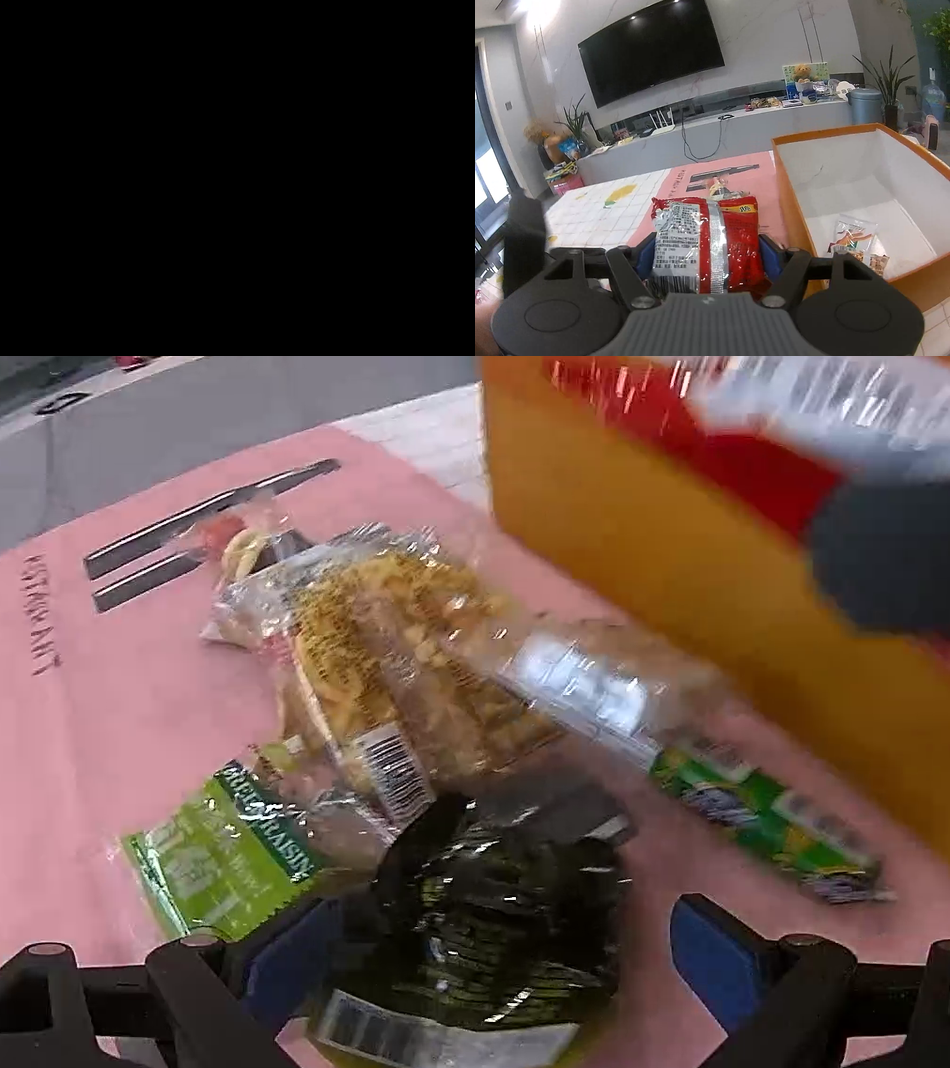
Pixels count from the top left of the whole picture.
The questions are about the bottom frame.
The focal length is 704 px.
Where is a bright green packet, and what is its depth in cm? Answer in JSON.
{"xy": [226, 853], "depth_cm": 17.9}
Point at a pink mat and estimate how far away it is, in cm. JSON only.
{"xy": [53, 713], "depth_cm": 27.0}
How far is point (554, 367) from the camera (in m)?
0.240
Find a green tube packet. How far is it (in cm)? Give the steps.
Pixel: (768, 817)
Endpoints: (750, 855), (795, 790)
Apparent size = √((795 − 750)² + (855 − 790)²) = 79 px
Real size ≈ 2.4 cm
Distance = focal length × real size / apparent size = 704 × 2.4 / 79 = 21.4 cm
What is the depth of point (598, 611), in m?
0.287
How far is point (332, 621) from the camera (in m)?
0.214
